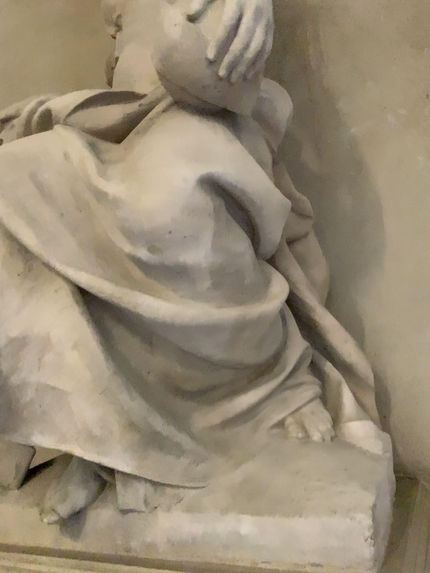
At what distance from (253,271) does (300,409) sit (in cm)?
53

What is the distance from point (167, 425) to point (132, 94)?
1.12m

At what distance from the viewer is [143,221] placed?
1.24 meters

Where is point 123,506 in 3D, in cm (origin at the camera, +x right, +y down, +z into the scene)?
(-27, 65, 142)

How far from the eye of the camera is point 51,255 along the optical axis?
4.25ft

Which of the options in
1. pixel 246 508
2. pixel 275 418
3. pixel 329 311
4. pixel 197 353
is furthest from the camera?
pixel 329 311

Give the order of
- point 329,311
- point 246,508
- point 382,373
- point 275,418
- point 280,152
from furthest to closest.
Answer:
point 280,152 → point 329,311 → point 382,373 → point 275,418 → point 246,508

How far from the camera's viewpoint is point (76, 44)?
2.90 meters

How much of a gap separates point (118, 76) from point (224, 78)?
84 cm

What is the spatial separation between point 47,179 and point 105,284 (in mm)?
404

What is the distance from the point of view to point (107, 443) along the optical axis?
54.1 inches

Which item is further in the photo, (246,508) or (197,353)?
(197,353)

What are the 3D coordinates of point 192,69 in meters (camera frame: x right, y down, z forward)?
(-0.06, -0.59, 1.32)

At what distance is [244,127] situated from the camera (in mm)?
1566

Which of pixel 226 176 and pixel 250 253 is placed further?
pixel 250 253

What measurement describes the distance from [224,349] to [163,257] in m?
0.36

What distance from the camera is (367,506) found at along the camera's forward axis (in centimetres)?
118

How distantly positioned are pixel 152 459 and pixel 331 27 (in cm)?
206

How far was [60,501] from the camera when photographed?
1.45 m

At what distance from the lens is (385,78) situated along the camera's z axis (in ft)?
6.76

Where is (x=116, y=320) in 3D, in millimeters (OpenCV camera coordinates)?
(-300, 106, 1451)

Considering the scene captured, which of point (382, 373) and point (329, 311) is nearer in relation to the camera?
point (382, 373)

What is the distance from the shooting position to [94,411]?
1363mm
